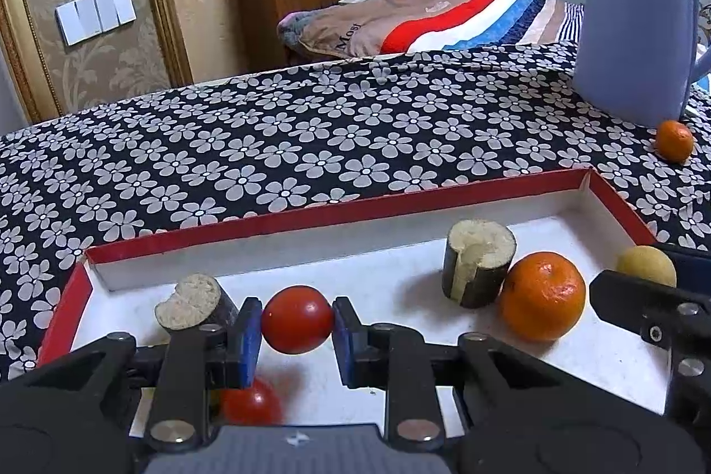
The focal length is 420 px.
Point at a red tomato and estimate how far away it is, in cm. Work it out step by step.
Pixel: (299, 318)
Edge pixels: (271, 346), (322, 295)
Apparent size = sqrt((322 - 271)**2 + (346 - 295)**2) = 72 px
Real size ~ 2.6 cm
Depth = focal length * real size / apparent size = 420 * 2.6 / 72 = 15.2 cm
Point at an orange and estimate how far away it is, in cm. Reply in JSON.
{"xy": [544, 290], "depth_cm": 16.2}
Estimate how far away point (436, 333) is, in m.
0.189
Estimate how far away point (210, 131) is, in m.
0.391
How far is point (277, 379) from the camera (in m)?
0.182
